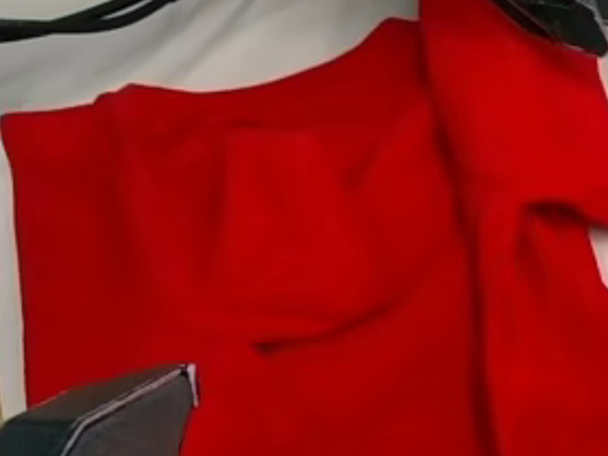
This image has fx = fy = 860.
Operator: Depth estimate for pixel (417, 123), please. Report lengths in inches. A rough figure will do.
Robot: 12
Operator: How far into the scene is pixel (273, 53), counting from the camera, in inches? A rough figure will do.
Robot: 15
Operator: Please tell me the depth of pixel (517, 334) as seen from the camera. Report lengths in inches. A rough figure will do.
Robot: 9
